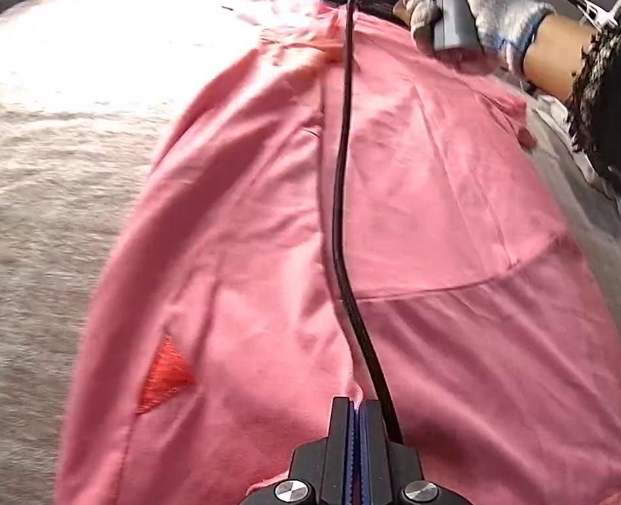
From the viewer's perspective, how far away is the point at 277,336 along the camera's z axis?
0.17 metres

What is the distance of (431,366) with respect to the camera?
18.0 cm

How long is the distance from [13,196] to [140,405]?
5.83 inches

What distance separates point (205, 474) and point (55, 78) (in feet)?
1.05

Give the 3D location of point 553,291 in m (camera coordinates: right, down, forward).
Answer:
(0.166, 0.022, 0.242)

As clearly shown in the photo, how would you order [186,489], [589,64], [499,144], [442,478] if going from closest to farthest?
[186,489]
[442,478]
[589,64]
[499,144]

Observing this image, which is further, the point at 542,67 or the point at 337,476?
the point at 542,67

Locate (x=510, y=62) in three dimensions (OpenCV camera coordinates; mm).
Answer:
(140, -145, 249)

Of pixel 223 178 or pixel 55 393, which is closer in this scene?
pixel 55 393

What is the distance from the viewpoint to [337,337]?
0.555ft

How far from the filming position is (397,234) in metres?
0.23

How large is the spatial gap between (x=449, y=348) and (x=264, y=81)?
0.23m

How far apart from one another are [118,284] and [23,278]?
0.178 ft

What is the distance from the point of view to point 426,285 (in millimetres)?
211

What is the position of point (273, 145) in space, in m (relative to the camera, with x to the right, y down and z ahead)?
(-0.024, -0.069, 0.253)

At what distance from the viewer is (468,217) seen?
10.41 inches

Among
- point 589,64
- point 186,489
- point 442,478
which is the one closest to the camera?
point 186,489

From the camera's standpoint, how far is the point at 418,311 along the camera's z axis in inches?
7.74

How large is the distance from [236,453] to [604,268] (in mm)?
349

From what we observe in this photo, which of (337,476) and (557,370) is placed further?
(557,370)

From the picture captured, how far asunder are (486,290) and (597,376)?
10.2 centimetres

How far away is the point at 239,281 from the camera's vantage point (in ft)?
0.60

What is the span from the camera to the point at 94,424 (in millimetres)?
126
